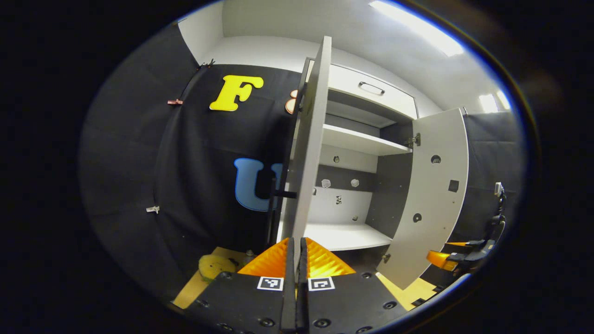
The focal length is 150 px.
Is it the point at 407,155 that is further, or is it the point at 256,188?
the point at 256,188

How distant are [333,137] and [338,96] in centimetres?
18.0

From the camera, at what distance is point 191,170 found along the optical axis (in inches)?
26.99

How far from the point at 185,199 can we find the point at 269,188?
1.727 feet

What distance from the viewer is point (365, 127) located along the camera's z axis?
725mm

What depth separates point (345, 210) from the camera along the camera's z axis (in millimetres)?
742

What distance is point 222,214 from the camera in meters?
0.735

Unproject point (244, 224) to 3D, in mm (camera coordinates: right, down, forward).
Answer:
(-296, 358, 757)

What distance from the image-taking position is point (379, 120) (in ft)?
2.009

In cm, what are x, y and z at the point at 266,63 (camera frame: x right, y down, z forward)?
(-21.4, -86.4, 79.8)

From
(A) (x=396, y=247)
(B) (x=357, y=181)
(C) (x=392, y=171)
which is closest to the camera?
(A) (x=396, y=247)

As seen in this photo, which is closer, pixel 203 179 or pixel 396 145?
pixel 396 145

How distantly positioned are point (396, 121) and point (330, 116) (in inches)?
13.27

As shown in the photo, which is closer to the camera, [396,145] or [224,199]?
[396,145]

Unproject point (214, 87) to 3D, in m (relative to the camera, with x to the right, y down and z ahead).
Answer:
(-0.506, -0.574, 0.688)

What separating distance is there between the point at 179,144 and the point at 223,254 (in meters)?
0.811

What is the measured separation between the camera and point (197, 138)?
682mm

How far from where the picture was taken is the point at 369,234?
596 mm

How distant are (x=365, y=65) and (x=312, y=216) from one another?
1610 millimetres

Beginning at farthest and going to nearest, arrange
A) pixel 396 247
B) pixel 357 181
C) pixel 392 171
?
pixel 357 181
pixel 392 171
pixel 396 247

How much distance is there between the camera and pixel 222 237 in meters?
0.742

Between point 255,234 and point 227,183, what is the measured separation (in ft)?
1.218

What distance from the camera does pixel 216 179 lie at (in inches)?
28.39
